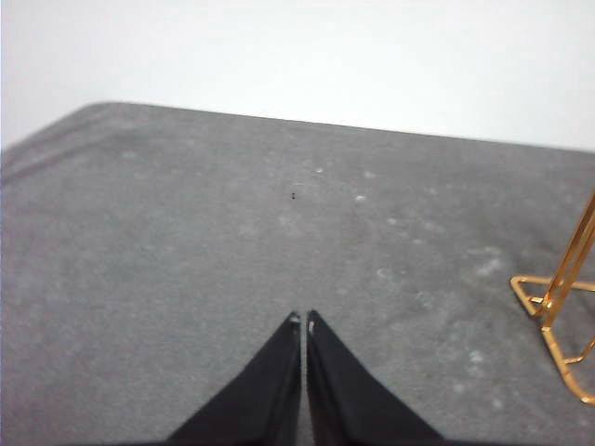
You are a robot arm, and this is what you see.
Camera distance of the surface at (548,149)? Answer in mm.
720mm
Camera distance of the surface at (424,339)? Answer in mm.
303mm
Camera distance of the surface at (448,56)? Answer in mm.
667mm
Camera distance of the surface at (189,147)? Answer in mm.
577mm
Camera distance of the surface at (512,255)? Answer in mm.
415mm
